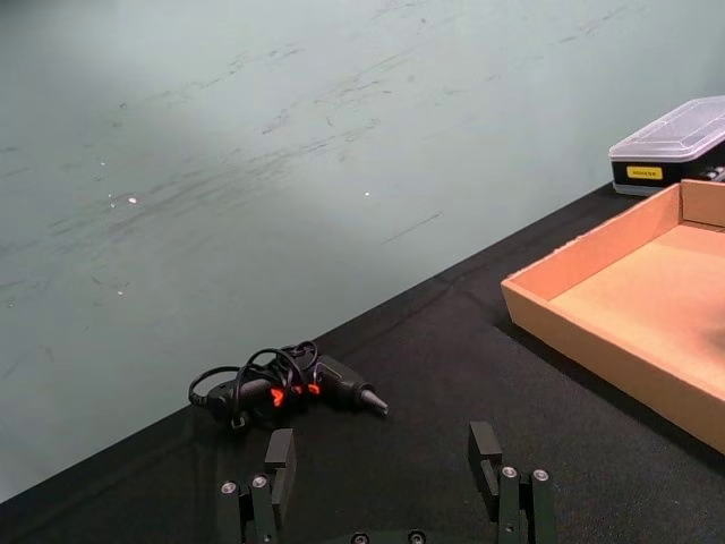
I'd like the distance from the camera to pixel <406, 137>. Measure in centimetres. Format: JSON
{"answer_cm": 71.4}
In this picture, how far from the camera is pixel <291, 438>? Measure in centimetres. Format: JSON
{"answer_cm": 16.6}
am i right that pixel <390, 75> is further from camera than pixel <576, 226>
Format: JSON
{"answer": true}
